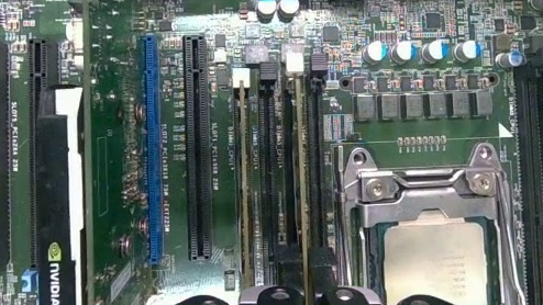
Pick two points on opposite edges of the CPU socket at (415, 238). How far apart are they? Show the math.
Real span: about 7.4 cm
Edges: (338, 240), (511, 236)
Apparent span = sqrt((511 - 338)^2 + (240 - 236)^2) = 173 px
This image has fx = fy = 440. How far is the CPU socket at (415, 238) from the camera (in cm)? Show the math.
Depth = focal length * real span / apparent span = 440 * 7.4 / 173 = 18.8 cm
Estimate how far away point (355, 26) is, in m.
0.189
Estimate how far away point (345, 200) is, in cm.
18.1
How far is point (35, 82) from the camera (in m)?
0.173
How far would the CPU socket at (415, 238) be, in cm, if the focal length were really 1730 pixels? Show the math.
Depth = focal length * real span / apparent span = 1730 * 7.4 / 173 = 74.0 cm
